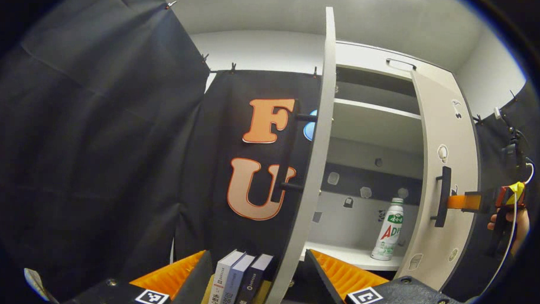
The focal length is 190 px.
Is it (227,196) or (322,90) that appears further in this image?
(227,196)

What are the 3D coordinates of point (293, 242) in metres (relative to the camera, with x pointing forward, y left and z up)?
(0.146, -0.022, -0.088)

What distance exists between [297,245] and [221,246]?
80.1 centimetres

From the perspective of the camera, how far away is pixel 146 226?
565 mm

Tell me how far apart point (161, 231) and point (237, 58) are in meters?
1.75

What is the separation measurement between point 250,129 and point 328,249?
678 millimetres

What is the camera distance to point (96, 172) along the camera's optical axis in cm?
35.6

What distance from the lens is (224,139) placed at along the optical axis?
0.91 metres

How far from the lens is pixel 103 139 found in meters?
0.38

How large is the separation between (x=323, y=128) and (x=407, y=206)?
61.7cm

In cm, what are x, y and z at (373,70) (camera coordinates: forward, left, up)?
(45.3, -31.1, 28.0)

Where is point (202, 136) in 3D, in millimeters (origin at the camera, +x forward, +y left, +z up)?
(883, 331, 90)

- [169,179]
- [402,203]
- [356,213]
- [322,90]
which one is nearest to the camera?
[322,90]

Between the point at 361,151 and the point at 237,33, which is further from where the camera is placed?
the point at 237,33

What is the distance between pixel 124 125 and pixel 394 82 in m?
0.86

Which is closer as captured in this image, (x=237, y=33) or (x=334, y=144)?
(x=334, y=144)

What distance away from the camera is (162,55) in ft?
1.83

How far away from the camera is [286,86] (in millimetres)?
964

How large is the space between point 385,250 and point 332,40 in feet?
1.72

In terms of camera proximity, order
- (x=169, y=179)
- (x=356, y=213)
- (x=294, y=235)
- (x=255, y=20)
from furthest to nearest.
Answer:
(x=255, y=20), (x=169, y=179), (x=356, y=213), (x=294, y=235)

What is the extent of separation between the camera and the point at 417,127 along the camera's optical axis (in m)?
0.43

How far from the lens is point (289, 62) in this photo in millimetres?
1510

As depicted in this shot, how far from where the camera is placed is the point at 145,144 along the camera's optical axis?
0.56 metres
